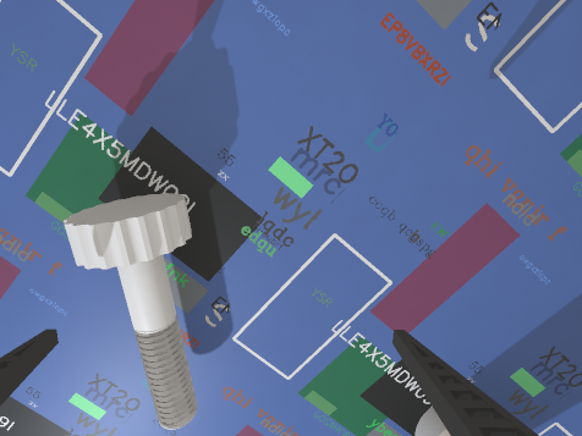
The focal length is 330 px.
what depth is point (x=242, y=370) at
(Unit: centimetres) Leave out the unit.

18.7

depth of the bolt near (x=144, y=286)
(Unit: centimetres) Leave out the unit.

13.2

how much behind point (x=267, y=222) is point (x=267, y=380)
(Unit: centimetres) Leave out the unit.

2.6

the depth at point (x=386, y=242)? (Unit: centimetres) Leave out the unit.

17.3

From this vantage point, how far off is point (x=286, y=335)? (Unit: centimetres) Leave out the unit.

18.3

